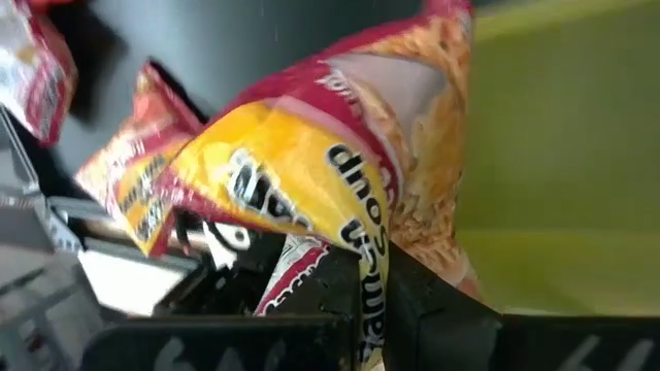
Give the depth of the red-and-orange noodle packet @ x=340, y=176 relative to the camera.
[A] 13 cm
[B] 8 cm
B

Give the depth of the point at x=371, y=201 relative to the camera.
[A] 17 cm
[B] 8 cm
B

Give the depth of the point at x=67, y=295 relative to the camera.
[A] 154 cm
[B] 245 cm
B

Give the depth of the point at x=251, y=115 relative to the camera.
[A] 5 cm
[B] 9 cm
B

Give the depth of the point at x=195, y=190 relative to the camera.
[A] 9 cm
[B] 6 cm
[C] 14 cm
A

Give the depth of the point at x=462, y=179 relative to the camera.
[A] 21 cm
[B] 11 cm
A

What's the straight distance from the red-and-orange noodle packet @ x=340, y=176 over to the point at x=100, y=102?
[A] 33 cm
[B] 62 cm
[C] 117 cm
A

